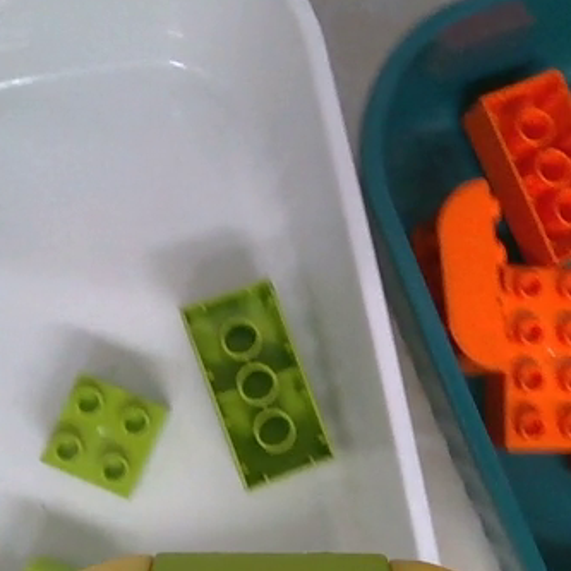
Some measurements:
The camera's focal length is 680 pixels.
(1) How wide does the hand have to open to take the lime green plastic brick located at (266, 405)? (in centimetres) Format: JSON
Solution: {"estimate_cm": 3.1}
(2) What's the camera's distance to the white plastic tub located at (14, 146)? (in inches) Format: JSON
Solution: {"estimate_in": 9.4}
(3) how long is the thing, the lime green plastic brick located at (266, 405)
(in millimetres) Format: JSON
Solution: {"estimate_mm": 62}
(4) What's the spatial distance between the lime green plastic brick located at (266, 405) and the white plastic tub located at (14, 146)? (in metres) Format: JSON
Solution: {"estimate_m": 0.129}
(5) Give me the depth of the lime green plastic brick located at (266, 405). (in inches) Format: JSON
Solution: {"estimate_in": 8.9}
